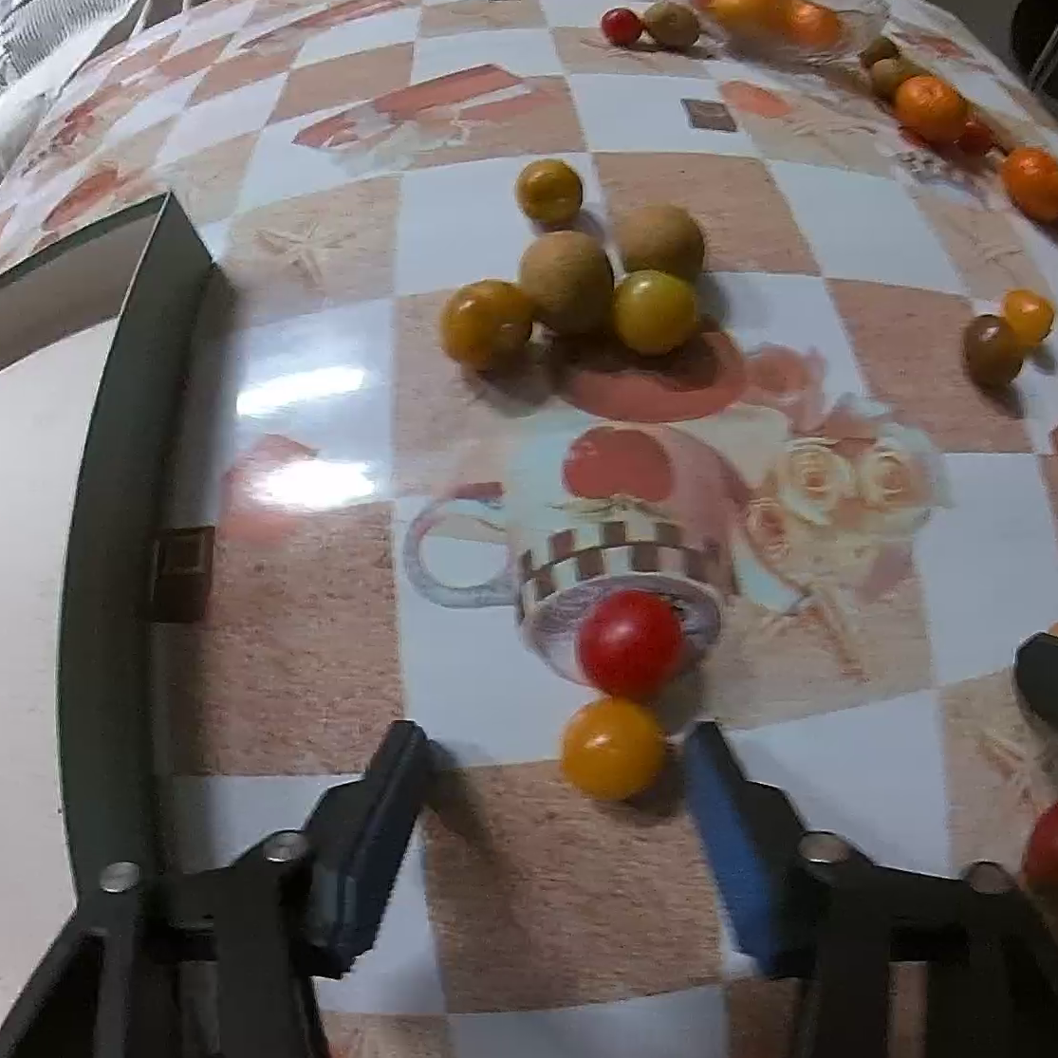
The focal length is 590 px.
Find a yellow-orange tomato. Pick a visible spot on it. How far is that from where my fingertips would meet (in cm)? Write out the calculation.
Where the fingertips would meet: at (552, 735), depth: about 13.1 cm
Yellow-orange tomato: at (611, 748), depth: about 11.0 cm
Forward = object depth - fingertip depth = 11.0 - 13.1 = -2.1 cm
Right of the fingertips: about 1.1 cm
Down from the fingertips: about -0.3 cm
Total distance = sqrt(forward^2 + right^2 + down^2) = sqrt((-2.1)^2 + 1.1^2 + (-0.3)^2) = 2.4 cm
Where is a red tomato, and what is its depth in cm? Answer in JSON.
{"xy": [632, 644], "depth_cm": 11.2}
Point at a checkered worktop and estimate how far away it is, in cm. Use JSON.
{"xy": [321, 238], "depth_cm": 15.7}
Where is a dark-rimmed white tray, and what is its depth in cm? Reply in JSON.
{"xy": [120, 429], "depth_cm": 11.5}
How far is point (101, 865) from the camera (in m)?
0.090
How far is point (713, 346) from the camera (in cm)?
14.6
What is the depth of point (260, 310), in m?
0.150
